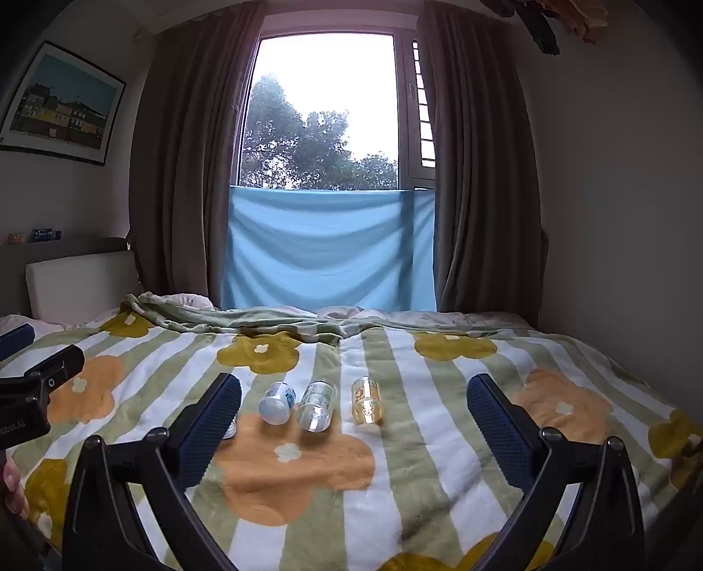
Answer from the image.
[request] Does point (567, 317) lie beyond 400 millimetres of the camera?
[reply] Yes.
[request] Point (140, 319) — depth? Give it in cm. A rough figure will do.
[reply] Approx. 71 centimetres.
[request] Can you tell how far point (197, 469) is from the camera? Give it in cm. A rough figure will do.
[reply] Approx. 7 centimetres.
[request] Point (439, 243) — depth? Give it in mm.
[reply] Approx. 1167 millimetres.
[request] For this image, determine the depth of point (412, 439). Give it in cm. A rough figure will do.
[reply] Approx. 40 centimetres.
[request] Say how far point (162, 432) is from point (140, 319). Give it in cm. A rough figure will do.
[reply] Approx. 91 centimetres.
